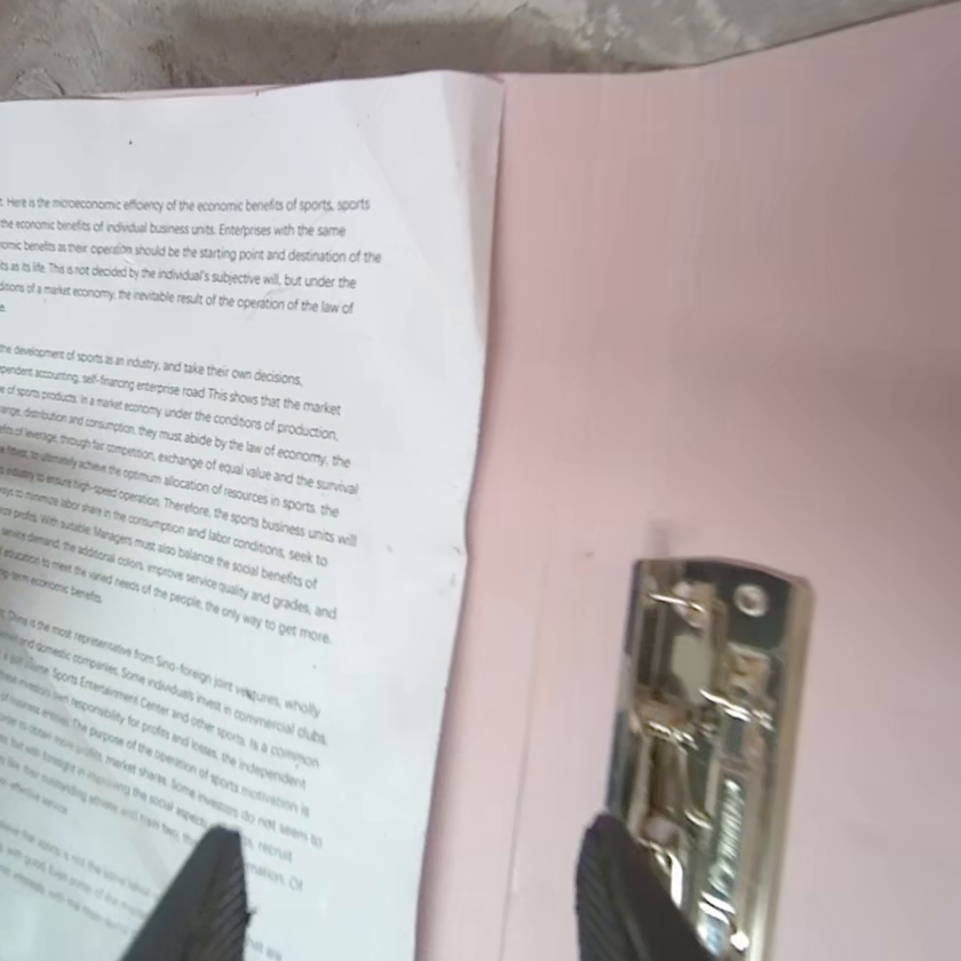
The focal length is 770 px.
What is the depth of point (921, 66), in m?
0.147
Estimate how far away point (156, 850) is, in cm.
23.5
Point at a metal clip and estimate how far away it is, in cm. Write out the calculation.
Position in the image: (719, 618)
Edges: (610, 772), (789, 793)
Size in pixels = sqrt((789 - 610)^2 + (793 - 772)^2) = 180 px
Physical size ≈ 3.6 cm
Depth = focal length * physical size / size in pixels = 770 * 3.6 / 180 = 15.4 cm
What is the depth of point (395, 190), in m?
0.211
